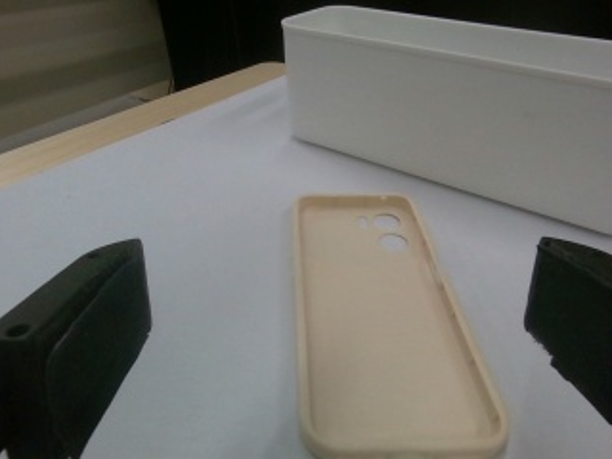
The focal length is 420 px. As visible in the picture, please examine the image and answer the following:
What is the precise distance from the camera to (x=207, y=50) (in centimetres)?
132.0

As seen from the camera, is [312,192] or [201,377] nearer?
[201,377]

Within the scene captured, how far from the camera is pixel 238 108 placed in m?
0.413

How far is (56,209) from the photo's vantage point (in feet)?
0.885

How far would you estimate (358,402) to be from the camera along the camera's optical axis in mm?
173

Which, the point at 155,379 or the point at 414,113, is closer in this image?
the point at 155,379

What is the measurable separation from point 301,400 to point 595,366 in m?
0.118

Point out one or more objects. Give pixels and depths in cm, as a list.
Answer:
- white bin (500, 115): 25.6 cm
- phone case (385, 316): 21.0 cm

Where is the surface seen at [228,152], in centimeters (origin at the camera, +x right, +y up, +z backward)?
(-6.4, 6.4, -34.0)

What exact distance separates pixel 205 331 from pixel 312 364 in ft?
0.177

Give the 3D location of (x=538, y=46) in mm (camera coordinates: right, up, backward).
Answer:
(169, 133, -304)

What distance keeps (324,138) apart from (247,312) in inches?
7.04

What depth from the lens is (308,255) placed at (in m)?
0.245

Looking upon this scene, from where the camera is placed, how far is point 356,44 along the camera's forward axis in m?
0.281

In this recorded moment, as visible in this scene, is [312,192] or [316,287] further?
[312,192]

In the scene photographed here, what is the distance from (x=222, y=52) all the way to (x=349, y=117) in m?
1.194

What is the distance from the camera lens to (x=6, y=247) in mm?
238

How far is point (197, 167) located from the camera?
1.050 ft
